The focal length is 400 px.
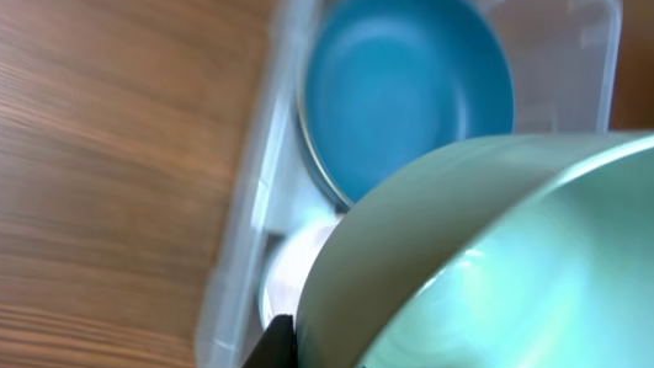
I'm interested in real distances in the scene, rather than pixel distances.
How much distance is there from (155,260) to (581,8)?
0.397m

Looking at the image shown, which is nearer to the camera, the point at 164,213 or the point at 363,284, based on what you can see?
the point at 363,284

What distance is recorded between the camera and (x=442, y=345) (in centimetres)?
13.8

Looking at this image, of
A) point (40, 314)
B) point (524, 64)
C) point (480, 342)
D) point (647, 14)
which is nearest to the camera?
point (480, 342)

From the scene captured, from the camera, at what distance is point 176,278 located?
303 millimetres

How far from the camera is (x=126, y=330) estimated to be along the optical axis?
0.284 meters

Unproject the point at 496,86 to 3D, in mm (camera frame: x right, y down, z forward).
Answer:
(151, -86, 363)

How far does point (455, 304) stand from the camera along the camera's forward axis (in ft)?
0.451

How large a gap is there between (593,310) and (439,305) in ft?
0.164

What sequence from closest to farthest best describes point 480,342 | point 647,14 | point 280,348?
point 280,348 < point 480,342 < point 647,14

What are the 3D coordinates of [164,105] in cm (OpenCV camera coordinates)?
(-12.6, -6.1, 30.5)

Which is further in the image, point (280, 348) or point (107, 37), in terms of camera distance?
point (107, 37)

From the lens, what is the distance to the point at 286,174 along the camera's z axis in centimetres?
34.5

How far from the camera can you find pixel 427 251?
6.7 cm

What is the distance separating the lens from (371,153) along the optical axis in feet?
1.179

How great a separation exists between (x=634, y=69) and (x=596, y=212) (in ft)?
2.086

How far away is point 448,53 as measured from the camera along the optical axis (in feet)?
1.209

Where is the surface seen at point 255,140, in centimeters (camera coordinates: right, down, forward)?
(-6.1, -3.6, 33.7)

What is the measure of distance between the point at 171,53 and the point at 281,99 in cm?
9.5

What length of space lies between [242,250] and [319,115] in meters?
0.128

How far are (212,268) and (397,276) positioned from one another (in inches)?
10.73

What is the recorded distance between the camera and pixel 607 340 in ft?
0.431

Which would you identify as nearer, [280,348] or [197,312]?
[280,348]
